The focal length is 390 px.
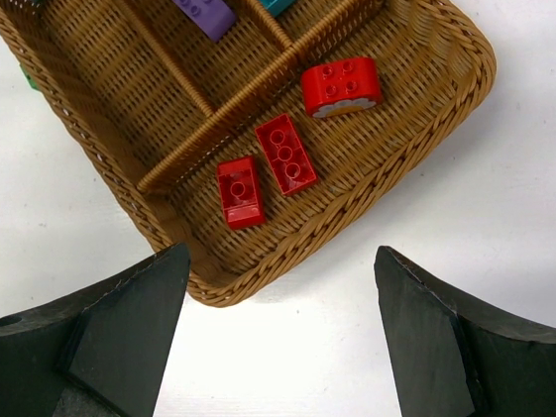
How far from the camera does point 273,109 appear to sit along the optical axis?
35.5 cm

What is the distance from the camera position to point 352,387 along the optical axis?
0.338 metres

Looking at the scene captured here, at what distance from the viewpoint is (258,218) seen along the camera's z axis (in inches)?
13.13

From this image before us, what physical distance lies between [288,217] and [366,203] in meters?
0.085

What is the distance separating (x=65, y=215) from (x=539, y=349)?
1.455ft

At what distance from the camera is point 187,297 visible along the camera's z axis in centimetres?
37.6

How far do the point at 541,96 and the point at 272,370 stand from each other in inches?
13.11

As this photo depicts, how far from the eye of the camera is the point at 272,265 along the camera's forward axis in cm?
29.9

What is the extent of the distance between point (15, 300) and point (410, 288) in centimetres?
45.4

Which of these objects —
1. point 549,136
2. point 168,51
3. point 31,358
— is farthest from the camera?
point 168,51

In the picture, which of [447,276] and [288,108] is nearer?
[447,276]

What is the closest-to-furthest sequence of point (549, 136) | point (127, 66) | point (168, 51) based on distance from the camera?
point (549, 136), point (168, 51), point (127, 66)

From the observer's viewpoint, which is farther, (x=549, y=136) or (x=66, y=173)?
(x=66, y=173)

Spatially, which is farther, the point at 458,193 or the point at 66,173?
the point at 66,173

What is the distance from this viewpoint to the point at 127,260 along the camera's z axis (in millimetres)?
393

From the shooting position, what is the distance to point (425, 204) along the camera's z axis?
0.330m

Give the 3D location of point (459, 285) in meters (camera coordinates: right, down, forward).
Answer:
(0.153, 0.065, 0.321)

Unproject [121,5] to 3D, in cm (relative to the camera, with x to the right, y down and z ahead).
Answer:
(-13.6, -17.6, 34.0)

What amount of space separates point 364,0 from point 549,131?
0.186 meters

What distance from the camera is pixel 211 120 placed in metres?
0.310

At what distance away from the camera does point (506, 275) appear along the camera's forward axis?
0.313 m

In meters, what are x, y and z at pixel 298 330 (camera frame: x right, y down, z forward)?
(0.019, 0.110, 0.351)

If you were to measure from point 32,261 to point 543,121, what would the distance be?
0.508 metres
